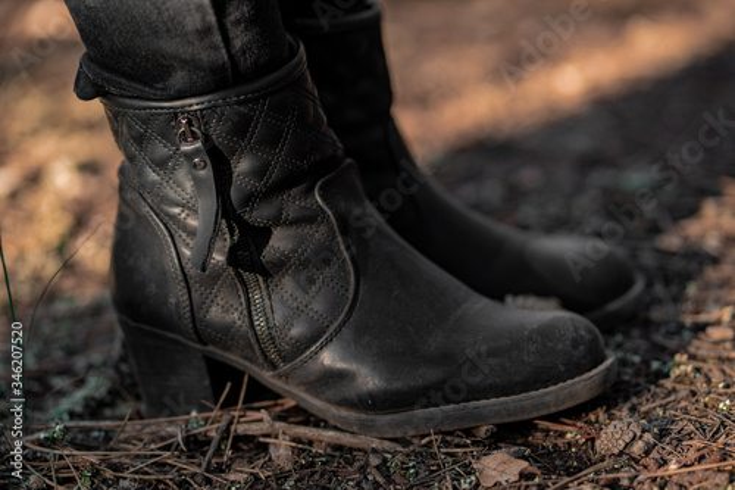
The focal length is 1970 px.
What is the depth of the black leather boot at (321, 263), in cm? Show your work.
Edge pixels: (121, 327), (597, 331)
True span: about 21.7 cm
Span in pixels = sqrt((597 - 121)^2 + (331 - 327)^2) = 476 px
Distance = focal length * true span / span in pixels = 1970 * 21.7 / 476 = 89.8 cm
